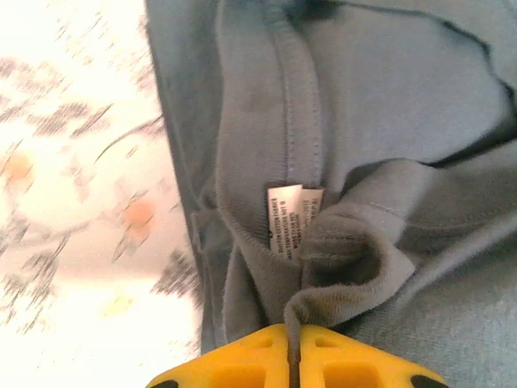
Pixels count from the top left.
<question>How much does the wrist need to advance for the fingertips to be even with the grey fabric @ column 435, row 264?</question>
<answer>0.040 metres.</answer>
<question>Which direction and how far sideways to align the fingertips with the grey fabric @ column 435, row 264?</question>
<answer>0.054 metres right.</answer>
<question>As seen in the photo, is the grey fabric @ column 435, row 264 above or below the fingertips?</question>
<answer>Above.</answer>
